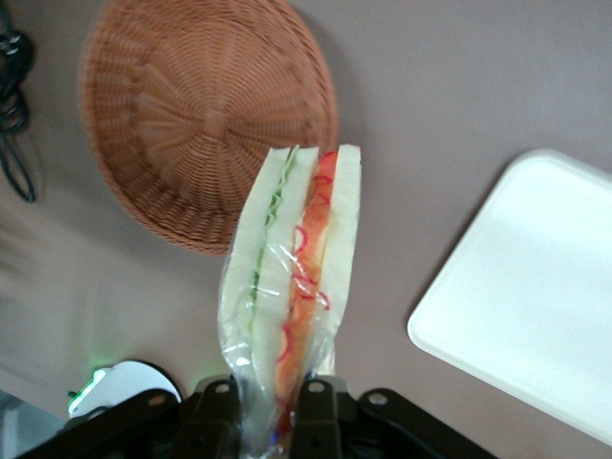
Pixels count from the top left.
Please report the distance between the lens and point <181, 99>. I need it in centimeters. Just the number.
42.9
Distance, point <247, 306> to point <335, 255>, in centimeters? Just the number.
3.7
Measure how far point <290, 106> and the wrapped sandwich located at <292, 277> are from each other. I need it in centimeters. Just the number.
30.9
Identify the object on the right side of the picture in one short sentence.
It is a white, flat, tray-like object with rounded corners.
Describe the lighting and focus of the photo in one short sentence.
The photo is slightly soft and grainy, with fairly even indoor lighting and bright white areas.
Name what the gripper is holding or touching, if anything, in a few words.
a sandwich in clear plastic wrap
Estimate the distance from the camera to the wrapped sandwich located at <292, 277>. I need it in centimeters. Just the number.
13.3
